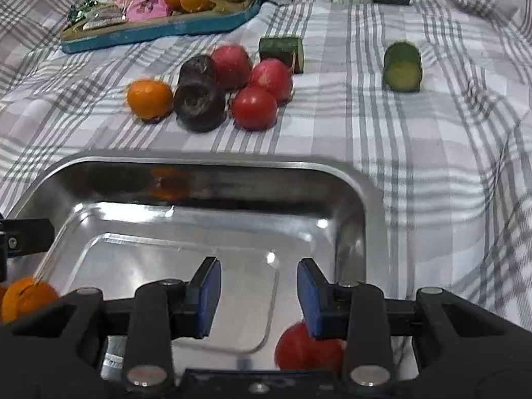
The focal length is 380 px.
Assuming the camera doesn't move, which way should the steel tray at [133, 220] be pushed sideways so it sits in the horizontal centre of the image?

Right

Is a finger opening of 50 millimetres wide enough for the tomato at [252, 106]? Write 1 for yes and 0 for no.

1

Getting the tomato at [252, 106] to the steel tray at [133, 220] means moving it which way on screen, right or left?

Left

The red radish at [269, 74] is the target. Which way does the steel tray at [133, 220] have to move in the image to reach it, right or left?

Right

